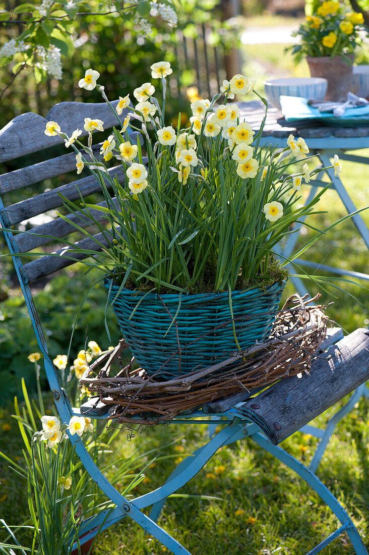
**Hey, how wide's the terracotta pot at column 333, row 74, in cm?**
It measures about 11.8 cm.

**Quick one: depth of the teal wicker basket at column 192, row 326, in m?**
1.259 m or so.

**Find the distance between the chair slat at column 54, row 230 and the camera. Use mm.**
1425 mm or so.

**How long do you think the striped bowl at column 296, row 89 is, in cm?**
It comes to about 13.7 cm.

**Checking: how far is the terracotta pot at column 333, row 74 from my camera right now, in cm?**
It's roughly 182.2 cm from the lens.

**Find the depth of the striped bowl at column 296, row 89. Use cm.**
Approximately 172.3 cm.

